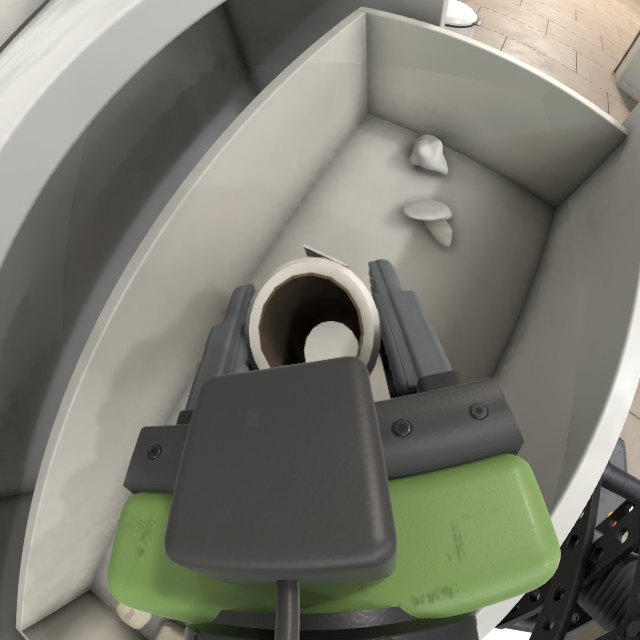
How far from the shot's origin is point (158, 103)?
0.287 metres

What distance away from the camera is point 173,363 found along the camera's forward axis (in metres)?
0.239

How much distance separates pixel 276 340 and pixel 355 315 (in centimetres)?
3.5

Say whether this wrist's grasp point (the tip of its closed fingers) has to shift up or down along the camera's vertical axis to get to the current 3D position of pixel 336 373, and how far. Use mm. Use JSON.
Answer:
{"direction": "down", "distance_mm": 20}

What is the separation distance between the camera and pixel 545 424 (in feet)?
0.450

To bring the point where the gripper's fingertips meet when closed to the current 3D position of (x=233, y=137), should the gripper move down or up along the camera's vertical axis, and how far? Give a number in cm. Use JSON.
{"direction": "up", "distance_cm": 9.4}

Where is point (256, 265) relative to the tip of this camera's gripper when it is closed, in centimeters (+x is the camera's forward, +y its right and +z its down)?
(12.8, -5.4, -3.7)

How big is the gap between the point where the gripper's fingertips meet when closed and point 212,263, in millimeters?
101

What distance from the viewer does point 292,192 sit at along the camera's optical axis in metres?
0.269

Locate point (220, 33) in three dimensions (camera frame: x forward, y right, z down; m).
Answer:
(0.284, -0.123, -0.355)

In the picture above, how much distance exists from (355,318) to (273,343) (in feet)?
0.116

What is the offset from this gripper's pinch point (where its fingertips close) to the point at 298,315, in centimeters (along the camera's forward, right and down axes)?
(0.6, -0.9, 0.9)

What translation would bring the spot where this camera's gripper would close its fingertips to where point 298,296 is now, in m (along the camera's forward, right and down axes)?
(-0.018, -0.007, 0.001)

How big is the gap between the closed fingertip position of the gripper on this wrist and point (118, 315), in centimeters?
11.0

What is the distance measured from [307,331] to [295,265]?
89 mm

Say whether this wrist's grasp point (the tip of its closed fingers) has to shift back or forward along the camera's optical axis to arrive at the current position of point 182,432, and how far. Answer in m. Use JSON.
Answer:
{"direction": "back", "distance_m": 0.082}

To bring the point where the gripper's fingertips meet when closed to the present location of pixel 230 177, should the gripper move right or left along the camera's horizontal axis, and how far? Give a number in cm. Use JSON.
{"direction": "left", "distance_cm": 5.3}

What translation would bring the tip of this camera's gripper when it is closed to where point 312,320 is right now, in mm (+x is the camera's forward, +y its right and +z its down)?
(34, -2, 12)

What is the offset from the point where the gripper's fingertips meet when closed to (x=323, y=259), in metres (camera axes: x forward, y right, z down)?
(-0.038, 0.003, -0.011)

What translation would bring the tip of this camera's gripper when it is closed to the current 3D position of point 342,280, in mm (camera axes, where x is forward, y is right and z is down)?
(-42, 10, -3)
